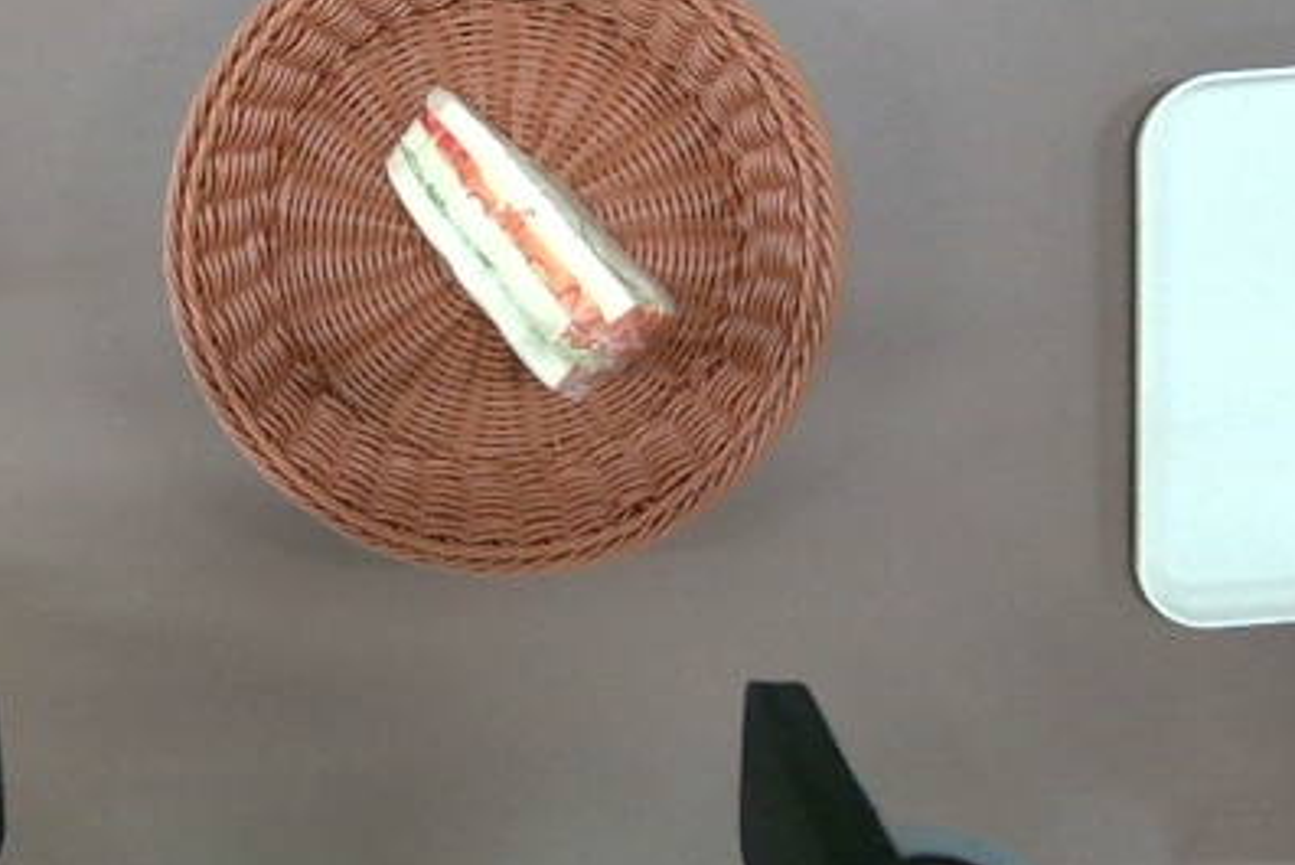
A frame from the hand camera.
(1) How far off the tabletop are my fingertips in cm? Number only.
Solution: 44.6
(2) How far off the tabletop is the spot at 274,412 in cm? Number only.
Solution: 3.7
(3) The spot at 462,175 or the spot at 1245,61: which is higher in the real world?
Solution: spot at 462,175
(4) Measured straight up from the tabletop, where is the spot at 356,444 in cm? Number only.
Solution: 2.1
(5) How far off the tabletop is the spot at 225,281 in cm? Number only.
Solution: 3.5
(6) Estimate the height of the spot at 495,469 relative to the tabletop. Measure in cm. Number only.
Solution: 1.8
